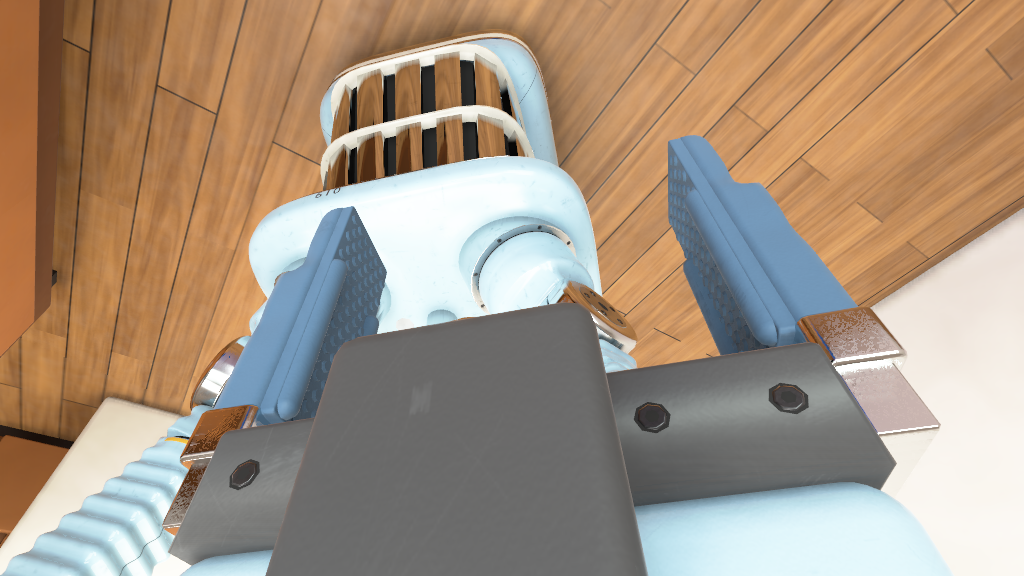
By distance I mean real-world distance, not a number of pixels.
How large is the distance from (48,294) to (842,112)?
6.699 ft

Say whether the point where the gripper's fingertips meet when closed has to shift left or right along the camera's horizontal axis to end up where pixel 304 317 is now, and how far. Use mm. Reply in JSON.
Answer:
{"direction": "left", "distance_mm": 50}

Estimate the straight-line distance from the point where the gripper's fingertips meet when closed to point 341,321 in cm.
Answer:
6.2

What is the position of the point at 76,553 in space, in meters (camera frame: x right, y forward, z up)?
(-0.368, 0.418, -0.224)

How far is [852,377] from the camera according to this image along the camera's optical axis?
3.01 inches

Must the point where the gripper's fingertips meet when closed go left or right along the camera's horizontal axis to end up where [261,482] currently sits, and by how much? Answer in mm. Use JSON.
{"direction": "left", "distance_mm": 38}

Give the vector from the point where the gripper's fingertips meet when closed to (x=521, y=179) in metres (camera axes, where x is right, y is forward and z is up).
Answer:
(0.012, 0.485, 0.116)

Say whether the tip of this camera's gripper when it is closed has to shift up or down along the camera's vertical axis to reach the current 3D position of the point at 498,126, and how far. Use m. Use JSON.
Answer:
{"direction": "up", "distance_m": 0.234}

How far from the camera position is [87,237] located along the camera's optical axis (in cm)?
130.2

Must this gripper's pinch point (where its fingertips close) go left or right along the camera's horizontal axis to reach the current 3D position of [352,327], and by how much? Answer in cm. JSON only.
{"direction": "left", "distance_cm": 4.5}

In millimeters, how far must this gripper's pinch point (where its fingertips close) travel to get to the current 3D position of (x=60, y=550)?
530

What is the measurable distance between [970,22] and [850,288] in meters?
0.736

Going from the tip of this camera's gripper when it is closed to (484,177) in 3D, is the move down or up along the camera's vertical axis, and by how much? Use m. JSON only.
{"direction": "up", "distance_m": 0.119}

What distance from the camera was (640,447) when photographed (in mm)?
65

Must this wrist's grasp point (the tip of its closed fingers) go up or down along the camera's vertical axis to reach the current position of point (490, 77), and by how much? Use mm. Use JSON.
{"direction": "up", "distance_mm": 336}

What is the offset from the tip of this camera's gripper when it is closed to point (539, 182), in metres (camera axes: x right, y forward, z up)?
(0.035, 0.488, 0.113)

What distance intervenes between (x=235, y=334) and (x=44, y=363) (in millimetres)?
678

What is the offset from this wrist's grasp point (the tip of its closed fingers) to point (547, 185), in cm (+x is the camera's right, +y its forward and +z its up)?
(4.6, 49.1, 11.0)

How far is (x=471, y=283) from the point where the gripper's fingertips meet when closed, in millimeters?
517

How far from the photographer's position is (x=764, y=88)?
3.564ft
